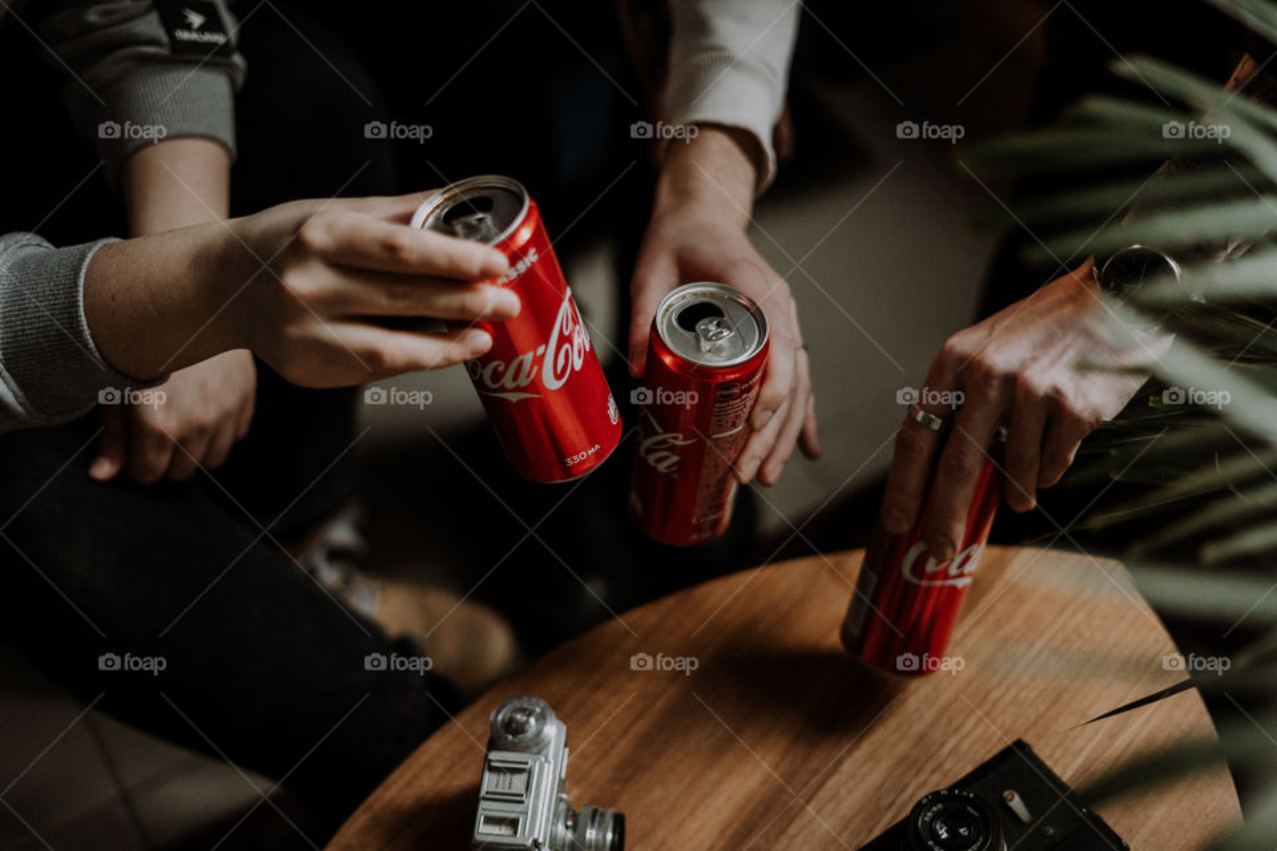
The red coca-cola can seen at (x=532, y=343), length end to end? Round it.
about 6 inches
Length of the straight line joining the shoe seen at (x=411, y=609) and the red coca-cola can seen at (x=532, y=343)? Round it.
about 19 inches
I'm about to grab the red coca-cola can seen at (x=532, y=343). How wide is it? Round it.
about 2 inches
